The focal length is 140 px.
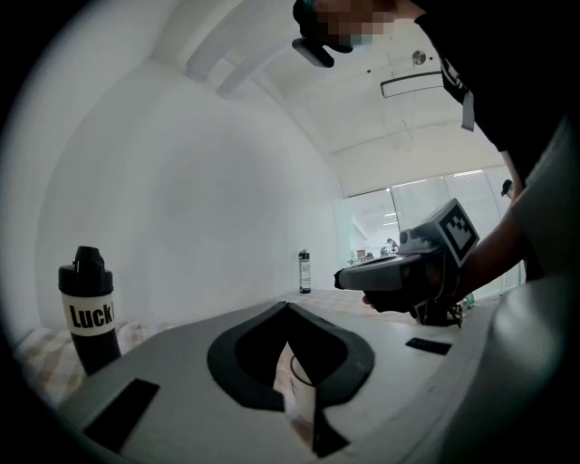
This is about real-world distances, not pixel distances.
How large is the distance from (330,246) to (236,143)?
128.4 centimetres

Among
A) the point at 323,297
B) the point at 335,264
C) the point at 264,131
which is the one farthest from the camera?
the point at 335,264

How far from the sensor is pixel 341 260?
1.73 m

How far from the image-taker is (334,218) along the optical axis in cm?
176.2

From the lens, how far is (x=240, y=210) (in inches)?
23.91

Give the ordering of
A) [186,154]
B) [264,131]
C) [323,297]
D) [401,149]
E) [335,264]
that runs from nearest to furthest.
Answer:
[186,154] < [323,297] < [264,131] < [335,264] < [401,149]

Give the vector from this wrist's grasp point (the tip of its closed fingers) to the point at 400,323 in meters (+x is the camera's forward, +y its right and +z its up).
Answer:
(0.184, 0.321, -0.218)

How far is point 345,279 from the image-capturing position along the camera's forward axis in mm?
156

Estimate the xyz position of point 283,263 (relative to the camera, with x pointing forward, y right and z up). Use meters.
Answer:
(0.797, -0.036, -0.185)

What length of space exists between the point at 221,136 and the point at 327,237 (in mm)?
1281

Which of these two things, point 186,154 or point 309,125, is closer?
point 186,154

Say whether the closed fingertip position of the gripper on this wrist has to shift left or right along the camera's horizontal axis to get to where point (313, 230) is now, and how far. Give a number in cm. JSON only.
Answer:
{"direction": "right", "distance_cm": 20.0}

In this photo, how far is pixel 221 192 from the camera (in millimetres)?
537

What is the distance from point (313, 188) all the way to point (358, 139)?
79.08 inches

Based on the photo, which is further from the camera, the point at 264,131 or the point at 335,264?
the point at 335,264

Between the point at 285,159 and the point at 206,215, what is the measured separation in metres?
0.81

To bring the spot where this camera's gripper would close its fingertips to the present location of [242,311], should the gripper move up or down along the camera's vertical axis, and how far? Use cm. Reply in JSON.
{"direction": "down", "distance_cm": 27.5}

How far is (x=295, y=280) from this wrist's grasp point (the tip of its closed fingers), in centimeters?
80.4

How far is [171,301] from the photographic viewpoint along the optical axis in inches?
12.90

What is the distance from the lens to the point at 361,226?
8.659 feet

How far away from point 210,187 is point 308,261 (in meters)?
0.65

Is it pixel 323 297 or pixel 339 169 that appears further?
pixel 339 169

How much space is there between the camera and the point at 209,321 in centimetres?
38.4

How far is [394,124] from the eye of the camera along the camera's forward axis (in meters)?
1.75

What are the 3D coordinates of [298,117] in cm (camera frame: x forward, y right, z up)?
(178.7, 14.7, 182.0)

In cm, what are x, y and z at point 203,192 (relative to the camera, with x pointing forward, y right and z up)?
(47.2, -33.5, 15.5)

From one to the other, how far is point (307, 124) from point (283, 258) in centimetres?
231.1
